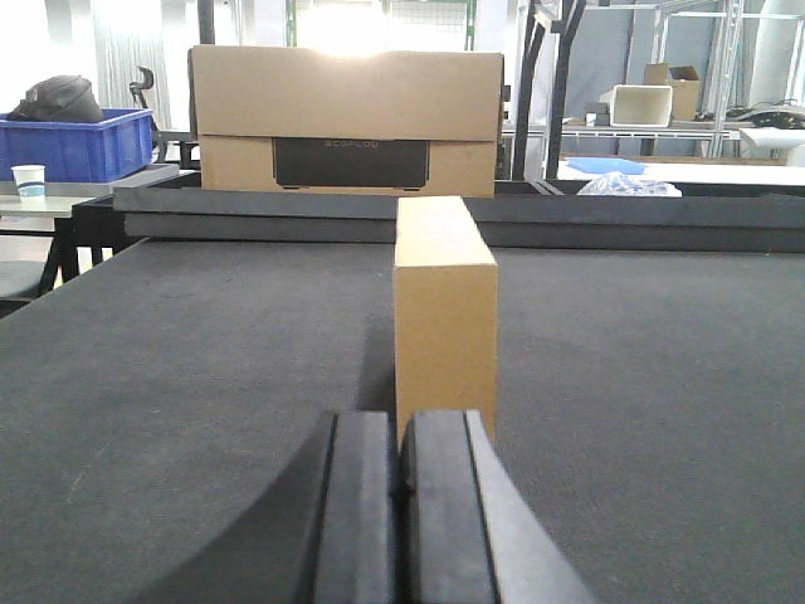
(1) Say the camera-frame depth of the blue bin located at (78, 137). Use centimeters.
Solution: The depth is 158.2 centimeters.
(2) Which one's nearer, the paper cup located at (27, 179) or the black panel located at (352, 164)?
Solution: It looks like the black panel is nearer.
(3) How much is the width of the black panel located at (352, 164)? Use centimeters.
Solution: I'd estimate 7.2 centimeters.
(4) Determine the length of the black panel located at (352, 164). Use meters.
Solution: It measures roughly 0.247 meters.
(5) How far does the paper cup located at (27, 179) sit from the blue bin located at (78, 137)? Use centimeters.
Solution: Looks like 18.4 centimeters.
